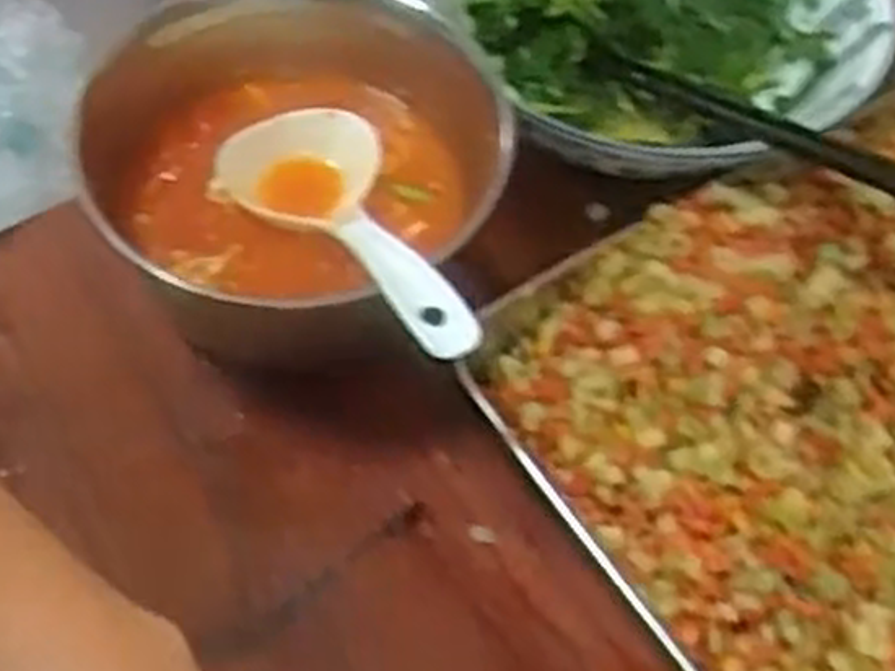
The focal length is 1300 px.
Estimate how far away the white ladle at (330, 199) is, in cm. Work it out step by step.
Endpoints: (217, 147), (481, 343)
Physical size: about 12.7 cm
Size in the image = sqrt((481 - 217)^2 + (343 - 147)^2) = 329 px
Distance from the camera = focal length * physical size / size in the image = 1300 * 12.7 / 329 = 50.2 cm
